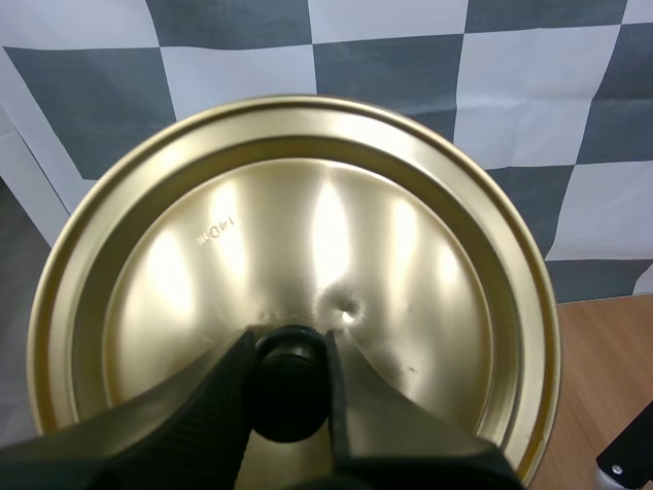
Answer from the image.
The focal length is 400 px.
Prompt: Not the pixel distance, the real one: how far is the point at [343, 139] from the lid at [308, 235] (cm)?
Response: approx. 3.8 cm

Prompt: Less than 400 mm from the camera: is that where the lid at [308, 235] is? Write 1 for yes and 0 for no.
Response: 1

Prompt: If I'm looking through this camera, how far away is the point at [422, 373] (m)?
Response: approx. 0.147 m

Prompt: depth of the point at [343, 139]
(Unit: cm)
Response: approx. 14.7 cm

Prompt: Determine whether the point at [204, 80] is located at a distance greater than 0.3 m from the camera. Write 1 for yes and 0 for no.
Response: 1

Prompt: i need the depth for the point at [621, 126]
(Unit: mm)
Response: approx. 458 mm

